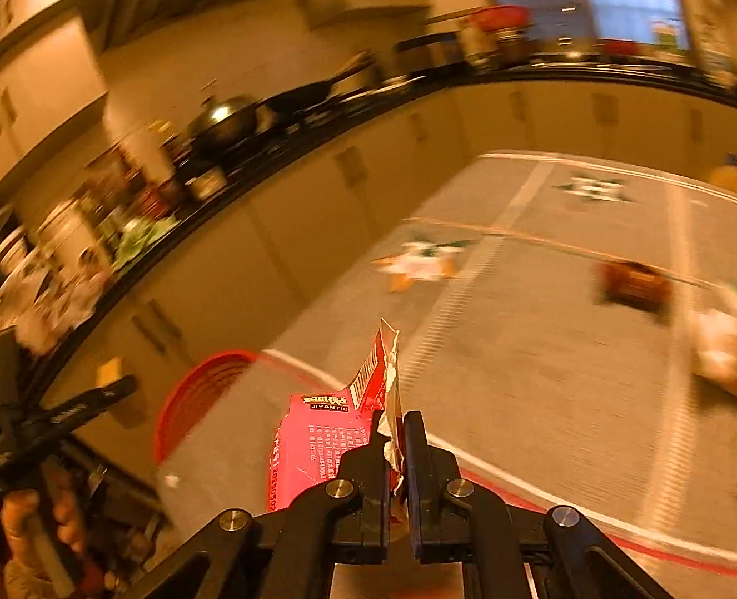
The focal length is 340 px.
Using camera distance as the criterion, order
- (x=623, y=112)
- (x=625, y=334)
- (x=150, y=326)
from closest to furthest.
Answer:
(x=625, y=334) < (x=150, y=326) < (x=623, y=112)

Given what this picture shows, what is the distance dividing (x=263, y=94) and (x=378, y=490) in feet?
5.304

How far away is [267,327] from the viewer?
99.9 centimetres

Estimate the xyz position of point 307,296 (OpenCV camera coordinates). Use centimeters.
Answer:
(-19.5, -1.2, 108.9)

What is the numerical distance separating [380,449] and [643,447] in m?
0.176

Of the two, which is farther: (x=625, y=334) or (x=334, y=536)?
(x=625, y=334)

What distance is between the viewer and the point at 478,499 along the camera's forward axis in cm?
6.8

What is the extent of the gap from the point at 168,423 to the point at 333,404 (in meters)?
0.404

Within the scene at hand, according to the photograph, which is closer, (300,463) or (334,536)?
(334,536)

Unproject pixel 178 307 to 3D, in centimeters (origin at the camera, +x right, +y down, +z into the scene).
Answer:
(-49.0, 0.9, 78.7)

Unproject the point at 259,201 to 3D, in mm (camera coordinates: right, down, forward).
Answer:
(-303, -276, 893)

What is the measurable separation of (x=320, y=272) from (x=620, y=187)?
899mm

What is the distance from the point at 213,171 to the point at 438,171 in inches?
38.49

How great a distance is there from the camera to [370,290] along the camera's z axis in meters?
0.349

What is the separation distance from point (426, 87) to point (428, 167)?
1.206 feet

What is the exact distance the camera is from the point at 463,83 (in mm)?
1298

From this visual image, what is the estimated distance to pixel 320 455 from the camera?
12.7 cm

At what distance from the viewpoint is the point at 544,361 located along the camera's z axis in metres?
0.221

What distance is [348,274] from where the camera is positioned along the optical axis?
38.6cm

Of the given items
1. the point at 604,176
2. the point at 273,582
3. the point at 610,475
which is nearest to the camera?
the point at 273,582

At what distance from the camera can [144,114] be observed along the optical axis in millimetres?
952

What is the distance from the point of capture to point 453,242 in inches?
14.53

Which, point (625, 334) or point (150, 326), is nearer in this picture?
point (625, 334)
